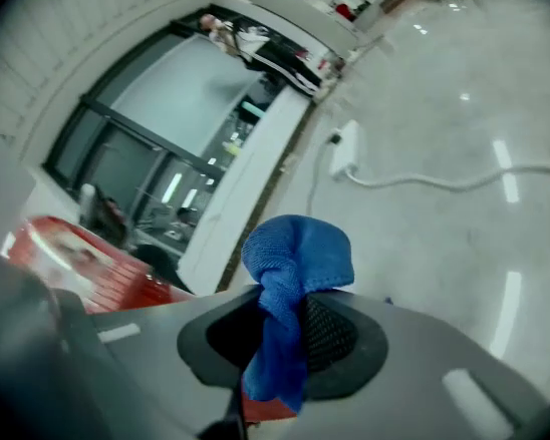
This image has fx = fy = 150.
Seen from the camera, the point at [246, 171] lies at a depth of 116 cm.
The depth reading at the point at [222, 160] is 133 cm.
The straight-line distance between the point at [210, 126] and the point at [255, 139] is 58 cm.
